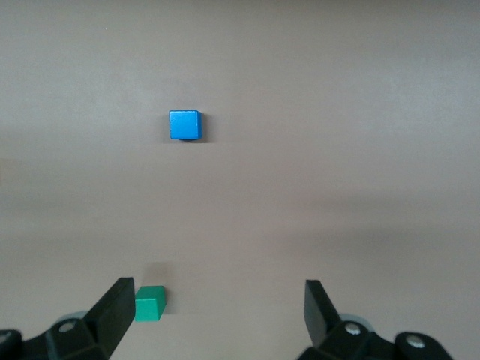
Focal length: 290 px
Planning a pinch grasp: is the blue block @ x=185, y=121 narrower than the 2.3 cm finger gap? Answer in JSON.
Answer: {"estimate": false}
